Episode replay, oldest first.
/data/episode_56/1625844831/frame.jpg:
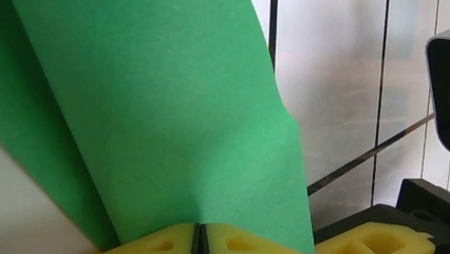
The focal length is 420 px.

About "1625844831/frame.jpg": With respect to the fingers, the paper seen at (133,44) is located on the left.
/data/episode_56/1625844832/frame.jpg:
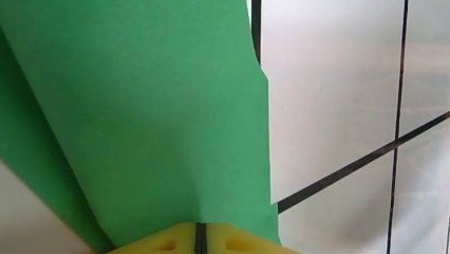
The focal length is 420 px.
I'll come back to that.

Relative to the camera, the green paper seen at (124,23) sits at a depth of 73 mm.
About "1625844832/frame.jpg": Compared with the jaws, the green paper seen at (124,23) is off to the left.
